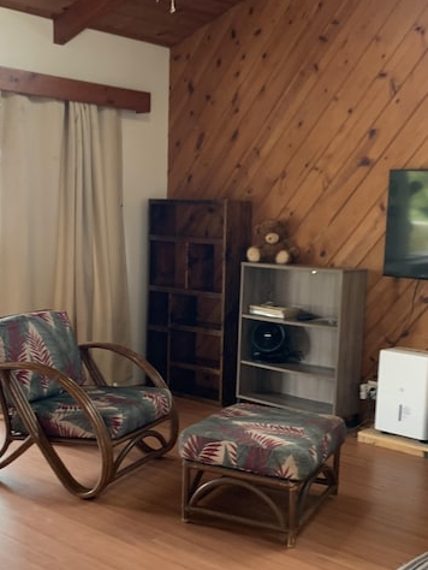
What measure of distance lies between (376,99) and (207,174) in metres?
1.45

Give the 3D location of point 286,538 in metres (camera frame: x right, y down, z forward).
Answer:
(0.30, 1.05, 3.09)

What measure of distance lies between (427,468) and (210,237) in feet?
7.30

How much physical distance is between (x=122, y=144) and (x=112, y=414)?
255 centimetres

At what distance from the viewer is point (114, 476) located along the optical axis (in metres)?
3.56

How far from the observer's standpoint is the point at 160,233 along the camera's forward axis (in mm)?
5703

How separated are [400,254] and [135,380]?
88.9 inches

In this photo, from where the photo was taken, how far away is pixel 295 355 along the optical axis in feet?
16.9

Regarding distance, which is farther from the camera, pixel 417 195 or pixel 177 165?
pixel 177 165

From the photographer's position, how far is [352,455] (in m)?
4.28

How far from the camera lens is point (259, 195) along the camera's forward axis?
17.7 ft

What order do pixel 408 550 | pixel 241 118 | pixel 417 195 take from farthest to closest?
pixel 241 118
pixel 417 195
pixel 408 550

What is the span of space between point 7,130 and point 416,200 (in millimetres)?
2550

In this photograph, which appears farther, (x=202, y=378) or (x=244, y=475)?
(x=202, y=378)

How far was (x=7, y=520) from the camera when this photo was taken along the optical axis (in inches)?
125

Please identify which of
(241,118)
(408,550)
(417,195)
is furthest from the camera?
(241,118)

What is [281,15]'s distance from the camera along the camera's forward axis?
5.16 metres

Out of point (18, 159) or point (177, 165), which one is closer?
point (18, 159)

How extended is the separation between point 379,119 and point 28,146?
223 cm

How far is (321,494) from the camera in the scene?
3.54 m

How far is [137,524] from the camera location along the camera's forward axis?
3183 mm

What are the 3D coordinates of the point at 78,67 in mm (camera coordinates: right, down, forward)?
(-925, -1479, 5171)

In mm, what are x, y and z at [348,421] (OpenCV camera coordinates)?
(858, 877, 4810)
